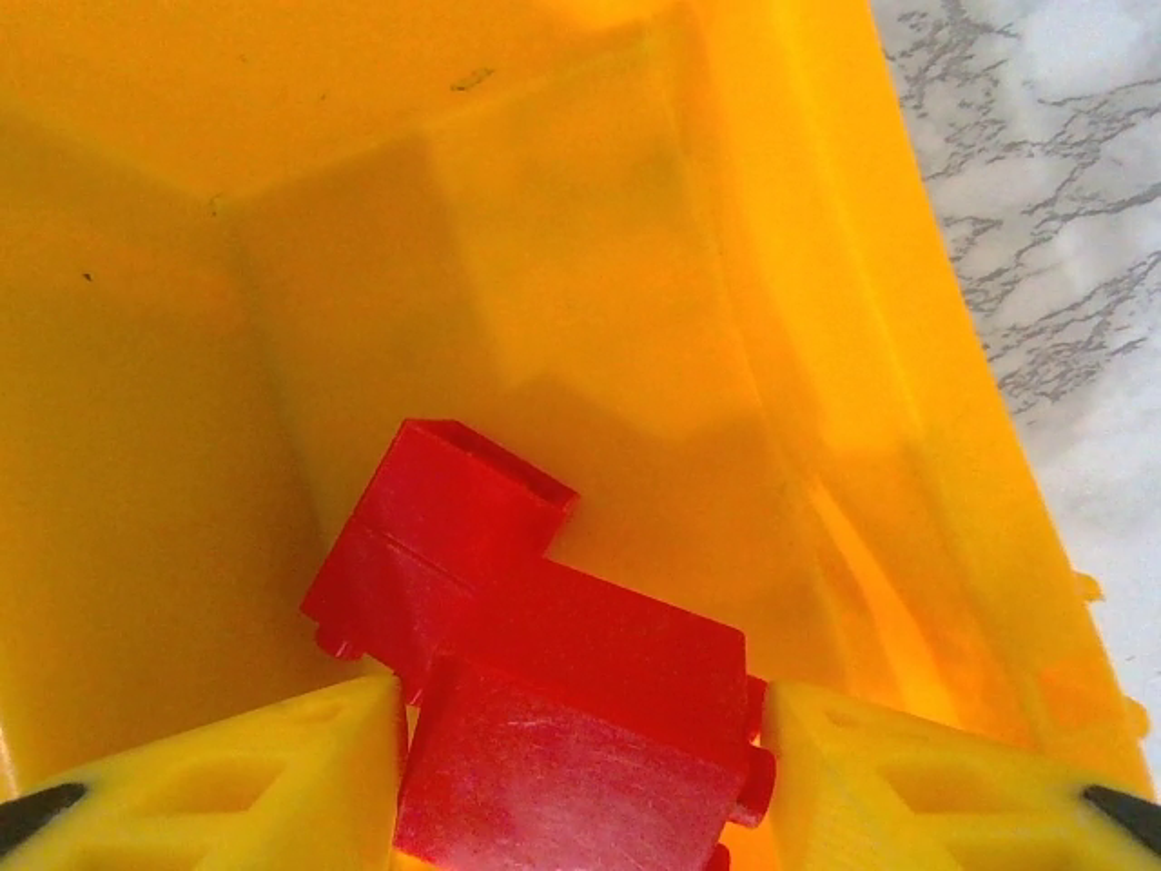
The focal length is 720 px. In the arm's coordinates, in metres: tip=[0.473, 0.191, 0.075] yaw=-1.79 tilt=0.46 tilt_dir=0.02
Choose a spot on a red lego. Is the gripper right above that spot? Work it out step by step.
Red lego: pixel (590, 717)
Spot straight below the gripper: (584, 717)
Gap right in the image ≈ 0.002 m
Gap up in the image ≈ 0.005 m
Image right, in the arm's axes = (cos(yaw), sin(yaw)) = (cos(-1.79), sin(-1.79)) = (-0.217, -0.976)
Image up, in the arm's axes = (-sin(yaw), cos(yaw)) = (0.976, -0.217)
Move = gap right * image right + gap up * image up = 0.002 * (-0.217, -0.976) + 0.005 * (0.976, -0.217) = (0.004, -0.003) m
Goal = tip + move = (0.473, 0.191) + (0.004, -0.003) = (0.477, 0.188) m
Distance to move = sqrt(0.004^2 + (-0.003)^2) = 0.005 m
Lined up (within 0.02 m)? 0.005 < 0.02, so yes
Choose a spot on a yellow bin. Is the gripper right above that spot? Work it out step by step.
Yellow bin: pixel (619, 234)
Spot straight below the gripper: (584, 717)
Gap right in the image ≈ 0.001 m
Gap up in the image ≈ 0.080 m
Image right, in the arm's axes = (cos(yaw), sin(yaw)) = (cos(-1.79), sin(-1.79)) = (-0.217, -0.976)
Image up, in the arm's axes = (-sin(yaw), cos(yaw)) = (0.976, -0.217)
Move = gap right * image right + gap up * image up = 0.001 * (-0.217, -0.976) + 0.080 * (0.976, -0.217) = (0.078, -0.018) m
Goal = tip + move = (0.473, 0.191) + (0.078, -0.018) = (0.551, 0.173) m
Distance to move = sqrt(0.078^2 + (-0.018)^2) = 0.080 m
Lined up (within 0.02 m)? 0.080 >= 0.02, so no
